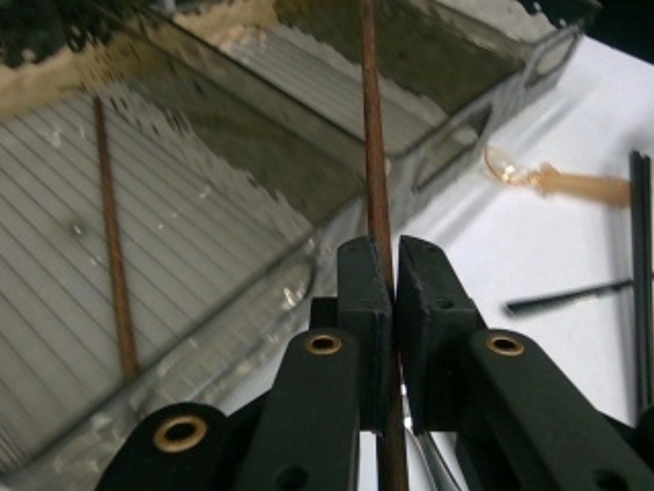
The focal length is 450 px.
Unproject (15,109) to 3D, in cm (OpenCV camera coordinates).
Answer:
(-20.5, -9.0, 30.0)

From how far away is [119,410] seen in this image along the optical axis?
0.415 ft

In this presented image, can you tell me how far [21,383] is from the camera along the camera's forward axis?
0.194 meters

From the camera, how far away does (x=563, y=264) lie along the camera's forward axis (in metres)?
0.276

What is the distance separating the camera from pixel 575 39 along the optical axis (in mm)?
372

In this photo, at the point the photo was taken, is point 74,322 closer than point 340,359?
No

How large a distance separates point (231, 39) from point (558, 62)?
0.946ft

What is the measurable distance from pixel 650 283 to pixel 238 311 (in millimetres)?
247

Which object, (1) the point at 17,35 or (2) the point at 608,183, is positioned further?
(2) the point at 608,183

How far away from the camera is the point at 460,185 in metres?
0.312

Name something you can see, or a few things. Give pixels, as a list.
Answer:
- brown wooden chopstick (370, 144)

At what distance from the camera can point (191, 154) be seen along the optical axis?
10.98 inches

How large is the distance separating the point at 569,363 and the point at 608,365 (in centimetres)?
2.3

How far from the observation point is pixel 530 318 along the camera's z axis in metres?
0.247

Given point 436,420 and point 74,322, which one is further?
point 74,322

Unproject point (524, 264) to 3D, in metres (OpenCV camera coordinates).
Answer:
(0.124, 0.012, 0.272)

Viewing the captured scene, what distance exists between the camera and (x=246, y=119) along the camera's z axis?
8.72 inches

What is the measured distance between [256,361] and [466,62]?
10.30 inches
